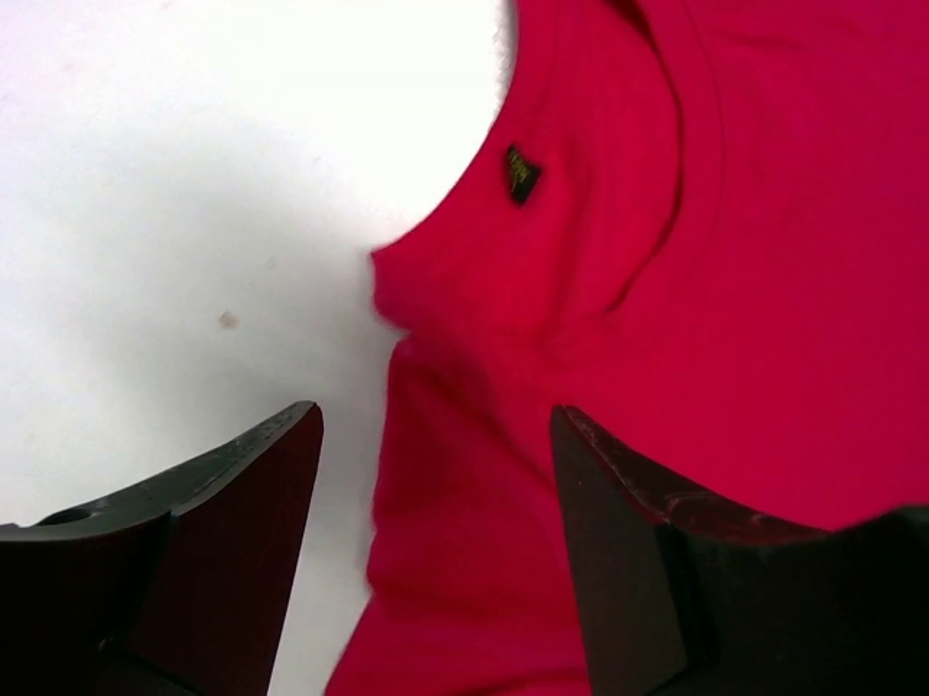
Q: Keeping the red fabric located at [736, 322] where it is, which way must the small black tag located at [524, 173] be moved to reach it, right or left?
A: right
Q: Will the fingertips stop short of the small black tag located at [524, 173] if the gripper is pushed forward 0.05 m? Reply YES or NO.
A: YES
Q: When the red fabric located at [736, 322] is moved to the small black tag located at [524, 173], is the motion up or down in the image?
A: up
